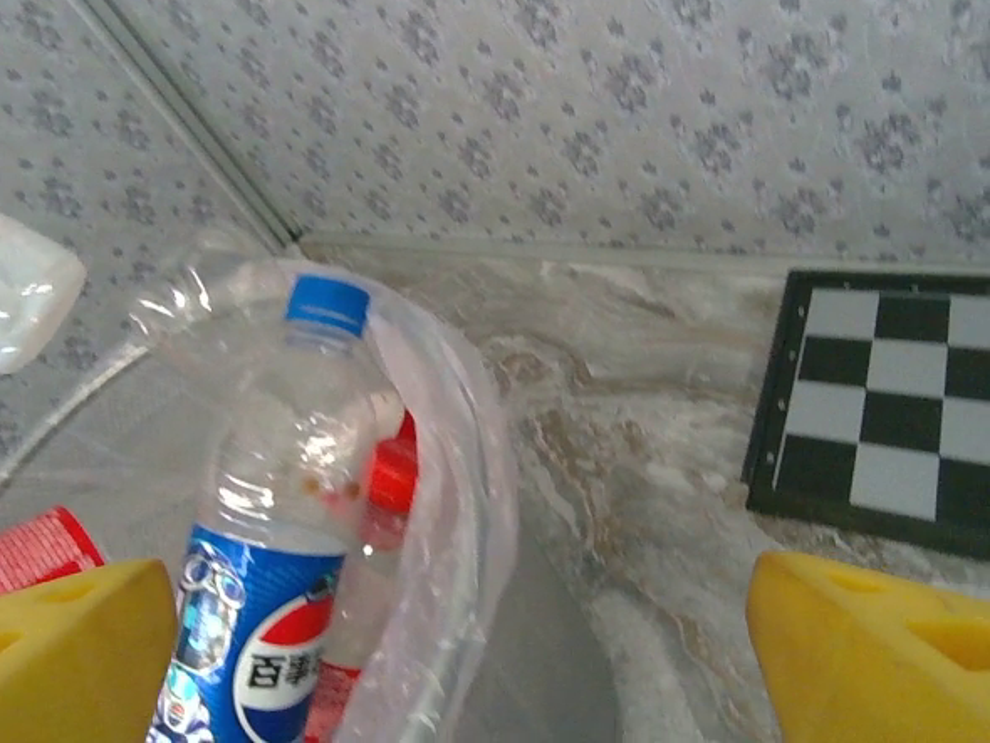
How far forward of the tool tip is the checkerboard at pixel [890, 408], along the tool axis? Roughly 10.6 inches
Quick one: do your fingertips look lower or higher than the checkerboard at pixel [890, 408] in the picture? Lower
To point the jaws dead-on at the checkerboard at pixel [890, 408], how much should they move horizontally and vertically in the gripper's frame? 10.4 inches to the right; 5.3 inches down
